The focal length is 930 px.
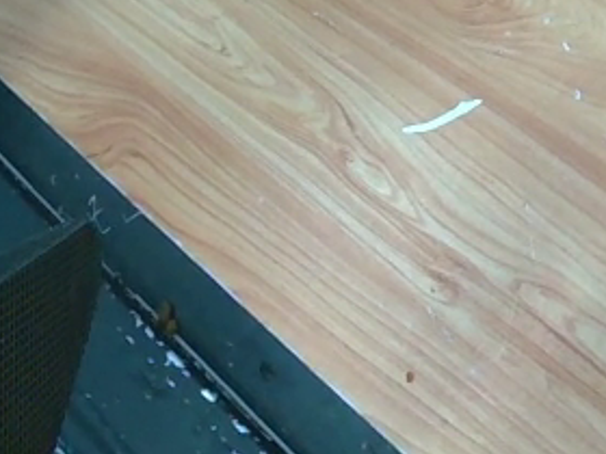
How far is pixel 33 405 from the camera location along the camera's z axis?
0.428 feet

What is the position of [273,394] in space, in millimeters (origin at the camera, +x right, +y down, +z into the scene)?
(-10, 65, 379)

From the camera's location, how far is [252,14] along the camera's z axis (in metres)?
0.43

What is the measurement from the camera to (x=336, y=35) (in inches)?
15.87

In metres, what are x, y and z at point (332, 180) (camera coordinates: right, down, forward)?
(0.013, -0.020, 0.387)

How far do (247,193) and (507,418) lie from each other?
14.6 cm

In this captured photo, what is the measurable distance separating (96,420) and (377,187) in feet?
0.51

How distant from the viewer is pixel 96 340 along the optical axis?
0.42 meters

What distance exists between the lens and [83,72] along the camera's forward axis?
46.9 cm

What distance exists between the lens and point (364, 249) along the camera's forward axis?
1.222ft

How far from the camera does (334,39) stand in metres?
0.40

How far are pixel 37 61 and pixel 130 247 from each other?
4.90 inches

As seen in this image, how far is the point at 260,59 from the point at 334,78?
4.1 cm

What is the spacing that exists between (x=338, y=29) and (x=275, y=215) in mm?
86

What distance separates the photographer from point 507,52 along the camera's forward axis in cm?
36.2

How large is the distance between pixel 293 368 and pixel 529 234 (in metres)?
0.11

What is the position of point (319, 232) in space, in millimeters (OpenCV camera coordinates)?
(8, 1, 384)

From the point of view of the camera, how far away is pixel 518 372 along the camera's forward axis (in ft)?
1.09
